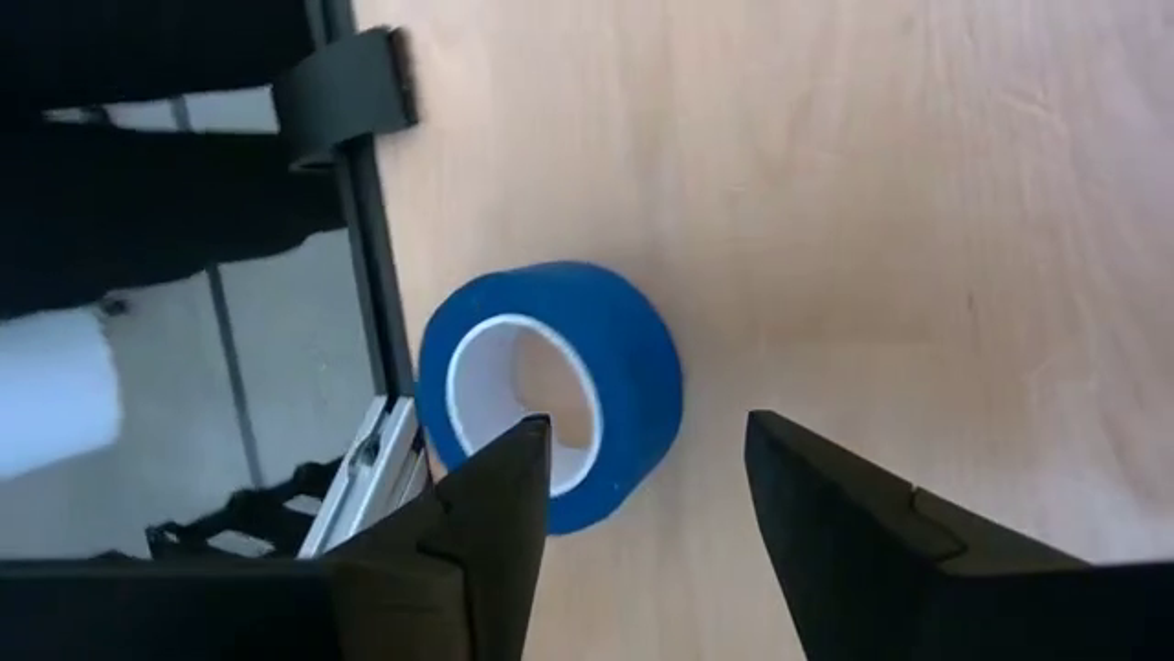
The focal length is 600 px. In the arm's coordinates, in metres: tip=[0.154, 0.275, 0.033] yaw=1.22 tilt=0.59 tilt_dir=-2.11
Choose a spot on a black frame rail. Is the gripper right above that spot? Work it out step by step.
Black frame rail: pixel (358, 276)
Spot straight below the gripper: (712, 388)
Offset right in the image ≈ -0.119 m
Offset up in the image ≈ 0.016 m
Image right, in the arm's axes = (cos(yaw), sin(yaw)) = (cos(1.22), sin(1.22)) = (0.344, 0.939)
Image up, in the arm's axes = (-sin(yaw), cos(yaw)) = (-0.939, 0.344)
Move = offset right × image right + offset up × image up = -0.119 × (0.344, 0.939) + 0.016 × (-0.939, 0.344) = (-0.056, -0.106) m
New position = tip + move = (0.154, 0.275) + (-0.056, -0.106) = (0.098, 0.169) m
Length of the move = √((-0.056)² + (-0.106)²) = 0.120 m
Lined up (within 0.02 m)? 0.120 ≥ 0.02, so no
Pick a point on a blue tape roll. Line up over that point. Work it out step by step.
Blue tape roll: pixel (553, 393)
Spot straight below the gripper: (712, 388)
Offset right in the image ≈ -0.043 m
Offset up in the image ≈ -0.009 m
Image right, in the arm's axes = (cos(yaw), sin(yaw)) = (cos(1.22), sin(1.22)) = (0.344, 0.939)
Image up, in the arm's axes = (-sin(yaw), cos(yaw)) = (-0.939, 0.344)
Move = offset right × image right + offset up × image up = -0.043 × (0.344, 0.939) + (-0.009) × (-0.939, 0.344) = (-0.006, -0.043) m
New position = tip + move = (0.154, 0.275) + (-0.006, -0.043) = (0.148, 0.232) m
Length of the move = √((-0.006)² + (-0.043)²) = 0.043 m
Already lined up (within 0.02 m)? 0.043 ≥ 0.02, so no
